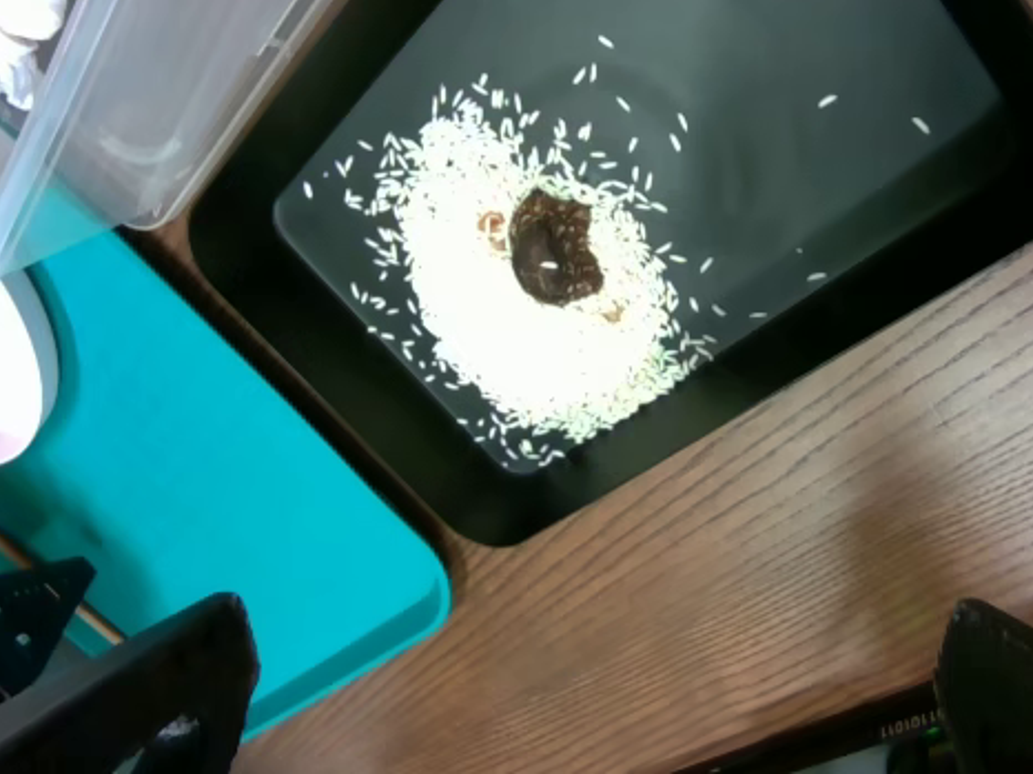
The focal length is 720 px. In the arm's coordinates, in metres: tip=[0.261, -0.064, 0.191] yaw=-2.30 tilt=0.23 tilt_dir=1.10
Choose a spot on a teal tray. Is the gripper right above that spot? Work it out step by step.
Teal tray: at (178, 482)
Going straight down, the gripper lands at: (715, 223)
Offset right in the picture ≈ -0.289 m
Offset up in the picture ≈ -0.169 m
Picture right, in the arm's axes = (cos(yaw), sin(yaw)) = (cos(-2.30), sin(-2.30)) = (-0.666, -0.746)
Picture up, in the arm's axes = (-sin(yaw), cos(yaw)) = (0.746, -0.666)
Move = offset right × picture right + offset up × picture up = -0.289 × (-0.666, -0.746) + (-0.169) × (0.746, -0.666) = (0.066, 0.328) m
Target = tip + move = (0.261, -0.064) + (0.066, 0.328) = (0.327, 0.264) m
Length of the move = √(0.066² + 0.328²) = 0.335 m
Lined up (within 0.02 m)? 0.335 ≥ 0.02, so no
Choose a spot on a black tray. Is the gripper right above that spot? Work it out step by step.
Black tray: at (901, 218)
Going straight down, the gripper lands at: (715, 223)
Offset right in the picture ≈ 0.063 m
Offset up in the picture ≈ 0.006 m
Picture right, in the arm's axes = (cos(yaw), sin(yaw)) = (cos(-2.30), sin(-2.30)) = (-0.666, -0.746)
Picture up, in the arm's axes = (-sin(yaw), cos(yaw)) = (0.746, -0.666)
Move = offset right × picture right + offset up × picture up = 0.063 × (-0.666, -0.746) + 0.006 × (0.746, -0.666) = (-0.037, -0.051) m
Target = tip + move = (0.261, -0.064) + (-0.037, -0.051) = (0.224, -0.115) m
Length of the move = √((-0.037)² + (-0.051)²) = 0.063 m
Lined up (within 0.02 m)? 0.063 ≥ 0.02, so no
